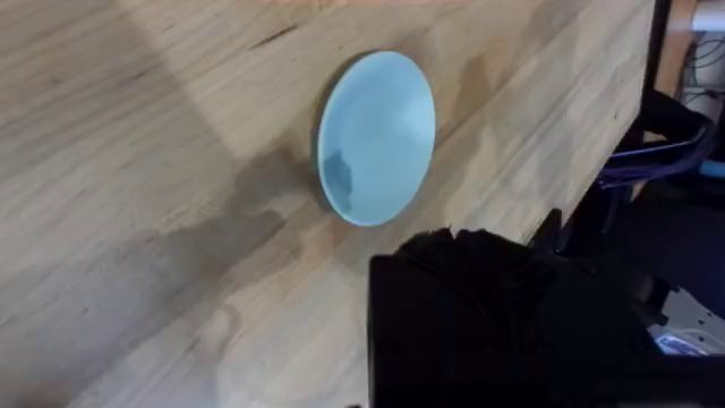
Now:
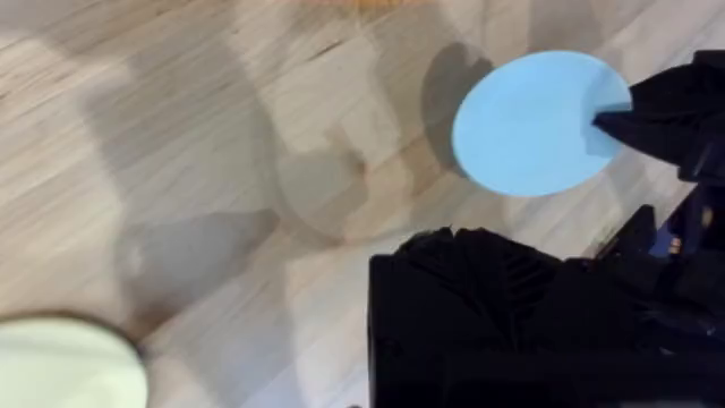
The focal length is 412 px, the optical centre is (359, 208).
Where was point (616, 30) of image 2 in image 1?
[546, 39]
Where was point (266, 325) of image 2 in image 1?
[196, 391]
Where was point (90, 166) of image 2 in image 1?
out of view
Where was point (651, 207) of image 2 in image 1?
[560, 211]
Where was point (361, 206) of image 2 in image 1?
[313, 229]
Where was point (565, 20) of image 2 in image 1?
[510, 25]
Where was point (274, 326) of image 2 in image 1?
[206, 391]
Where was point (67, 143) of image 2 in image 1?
out of view
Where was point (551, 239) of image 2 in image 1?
hidden
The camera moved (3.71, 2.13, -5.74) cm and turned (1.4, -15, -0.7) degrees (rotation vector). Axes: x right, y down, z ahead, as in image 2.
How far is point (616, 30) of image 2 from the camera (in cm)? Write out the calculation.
Same point in image 1: (546, 39)
Lens distortion: small
Corrected for the turn = (546, 39) rotated by (-1.4, 15, 0.7) degrees = (697, 25)
Shift in x = 697 - 616 = 81 px
Pixels from centre = 697 - 359 = 338 px
Depth = (focal length × move right - pixels from centre × move ahead) / shift = (412 × 3.71 - 338 × (-5.74)) / 81 = (1528.52 - (-1940.12)) / 81 = 3468.64 / 81 = 42.8 cm
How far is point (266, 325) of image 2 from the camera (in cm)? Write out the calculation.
Same point in image 1: (196, 391)
Lens distortion: small
Corrected for the turn = (196, 391) rotated by (-1.4, 15, 0.7) degrees = (308, 390)
Shift in y = 390 - 325 = 65 px
Pixels from centre = 390 - 208 = 182 px
Depth = (focal length × move down - pixels from centre × move ahead) / shift = (412 × 2.13 - 182 × (-5.74)) / 65 = (877.56 - (-1044.68)) / 65 = 1922.24 / 65 = 29.6 cm
